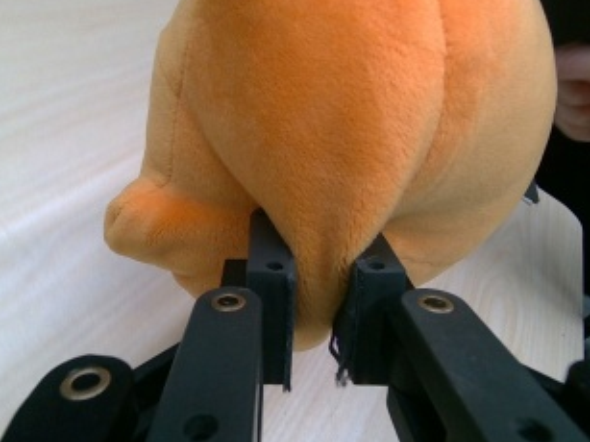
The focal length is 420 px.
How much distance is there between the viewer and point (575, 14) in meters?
0.210

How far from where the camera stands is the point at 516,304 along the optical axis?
0.291 meters

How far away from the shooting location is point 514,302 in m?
0.292

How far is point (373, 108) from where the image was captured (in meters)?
0.075

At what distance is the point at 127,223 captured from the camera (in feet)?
0.325

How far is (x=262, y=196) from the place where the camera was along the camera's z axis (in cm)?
8.7

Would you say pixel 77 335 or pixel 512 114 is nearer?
pixel 512 114

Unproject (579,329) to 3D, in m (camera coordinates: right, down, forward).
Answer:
(0.197, 0.075, 0.300)

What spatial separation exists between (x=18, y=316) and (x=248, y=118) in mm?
142

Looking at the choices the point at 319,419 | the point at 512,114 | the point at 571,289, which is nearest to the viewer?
the point at 512,114

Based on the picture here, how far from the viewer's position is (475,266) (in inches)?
11.87

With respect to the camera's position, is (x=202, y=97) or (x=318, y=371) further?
(x=318, y=371)

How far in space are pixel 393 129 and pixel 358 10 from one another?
0.070 feet

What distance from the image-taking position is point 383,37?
0.075 m

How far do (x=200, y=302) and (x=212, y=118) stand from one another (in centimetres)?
3.8

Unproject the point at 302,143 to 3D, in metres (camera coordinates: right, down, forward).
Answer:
(0.001, -0.015, 0.079)

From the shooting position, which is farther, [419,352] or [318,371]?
[318,371]

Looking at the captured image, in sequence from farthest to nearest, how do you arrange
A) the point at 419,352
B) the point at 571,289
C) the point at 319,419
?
1. the point at 571,289
2. the point at 319,419
3. the point at 419,352

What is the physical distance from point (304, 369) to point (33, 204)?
0.152 m

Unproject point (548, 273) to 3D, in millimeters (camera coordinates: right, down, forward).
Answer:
(195, 41, 332)

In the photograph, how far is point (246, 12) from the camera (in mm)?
74

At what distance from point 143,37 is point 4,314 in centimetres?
25.3

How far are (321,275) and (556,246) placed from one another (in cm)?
34.8
